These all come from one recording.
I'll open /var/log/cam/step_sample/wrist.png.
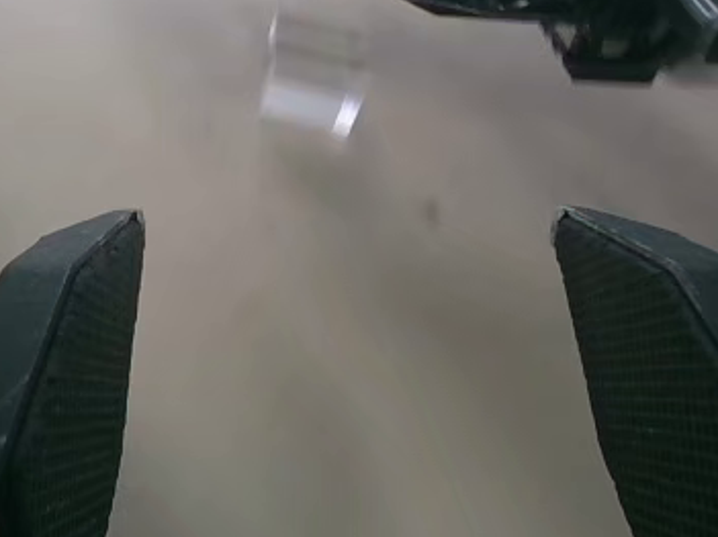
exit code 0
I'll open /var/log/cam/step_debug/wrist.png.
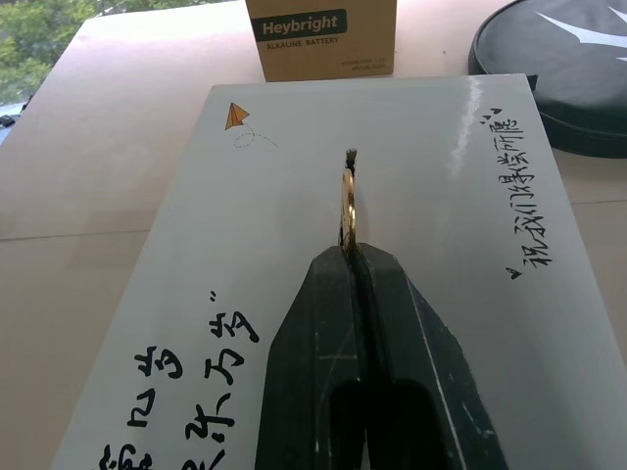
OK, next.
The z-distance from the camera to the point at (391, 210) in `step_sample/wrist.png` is 9.5 inches.
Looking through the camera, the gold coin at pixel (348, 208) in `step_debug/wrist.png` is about 3.6 inches away.
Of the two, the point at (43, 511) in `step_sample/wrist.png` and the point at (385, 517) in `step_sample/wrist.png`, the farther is the point at (385, 517) in `step_sample/wrist.png`.
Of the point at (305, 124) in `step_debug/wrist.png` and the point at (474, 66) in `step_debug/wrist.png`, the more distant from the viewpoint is the point at (474, 66) in `step_debug/wrist.png`.
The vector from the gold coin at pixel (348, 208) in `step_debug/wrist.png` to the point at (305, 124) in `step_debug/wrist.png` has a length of 2.7 inches.
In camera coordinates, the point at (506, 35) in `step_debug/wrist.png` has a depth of 12.8 inches.
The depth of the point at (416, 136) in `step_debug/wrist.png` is 5.4 inches.
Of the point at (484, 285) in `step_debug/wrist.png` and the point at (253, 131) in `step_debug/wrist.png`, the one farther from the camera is the point at (253, 131) in `step_debug/wrist.png`.
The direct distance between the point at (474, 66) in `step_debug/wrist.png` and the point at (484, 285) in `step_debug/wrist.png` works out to 11.0 inches.
